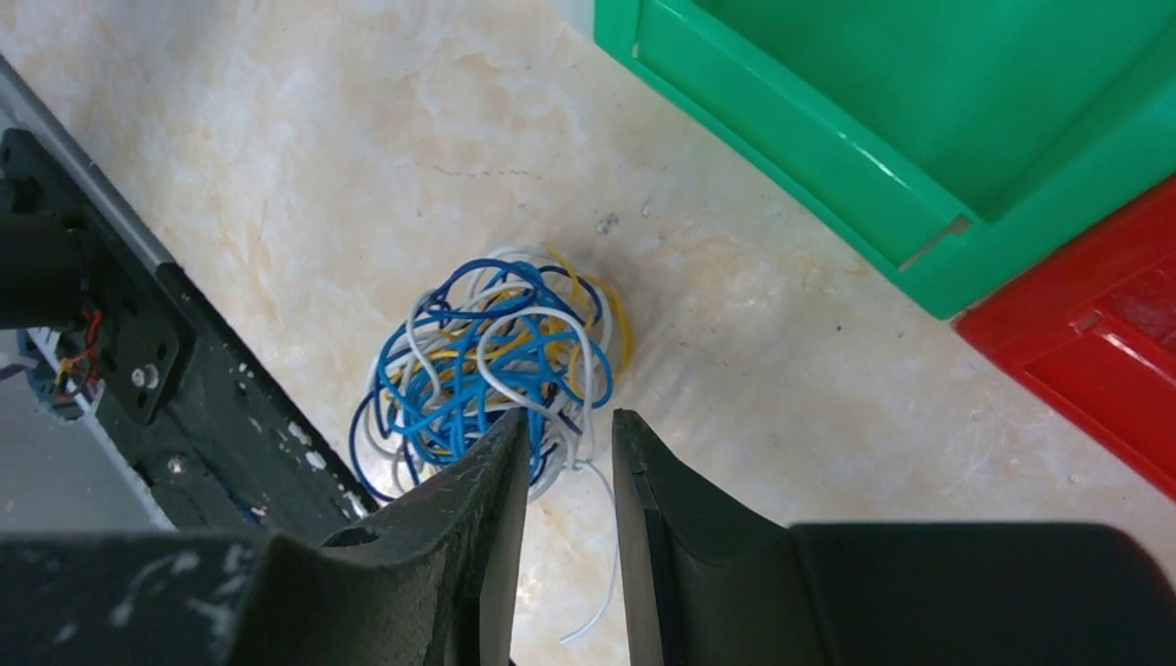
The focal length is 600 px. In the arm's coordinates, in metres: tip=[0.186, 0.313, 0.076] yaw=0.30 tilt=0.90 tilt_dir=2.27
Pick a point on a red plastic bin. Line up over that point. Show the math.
Red plastic bin: pixel (1075, 326)
Where the gripper would land: (655, 387)
Error right in the image ≈ 0.103 m
Error up in the image ≈ 0.026 m
Image right, in the arm's axes = (cos(yaw), sin(yaw)) = (cos(0.30), sin(0.30)) = (0.955, 0.296)
Image up, in the arm's axes = (-sin(yaw), cos(yaw)) = (-0.296, 0.955)
Move = error right × image right + error up × image up = 0.103 × (0.955, 0.296) + 0.026 × (-0.296, 0.955) = (0.091, 0.055) m
Target = tip + move = (0.186, 0.313) + (0.091, 0.055) = (0.277, 0.368) m
Distance to move = √(0.091² + 0.055²) = 0.106 m
Lined up before the move (within 0.02 m)? 0.106 ≥ 0.02, so no
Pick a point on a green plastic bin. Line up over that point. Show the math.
Green plastic bin: pixel (957, 121)
Where the gripper would land: (655, 387)
Error right in the image ≈ 0.086 m
Error up in the image ≈ 0.078 m
Image right, in the arm's axes = (cos(yaw), sin(yaw)) = (cos(0.30), sin(0.30)) = (0.955, 0.296)
Image up, in the arm's axes = (-sin(yaw), cos(yaw)) = (-0.296, 0.955)
Move = error right × image right + error up × image up = 0.086 × (0.955, 0.296) + 0.078 × (-0.296, 0.955) = (0.059, 0.100) m
Target = tip + move = (0.186, 0.313) + (0.059, 0.100) = (0.245, 0.413) m
Distance to move = √(0.059² + 0.100²) = 0.116 m
Lined up before the move (within 0.02 m)? 0.116 ≥ 0.02, so no
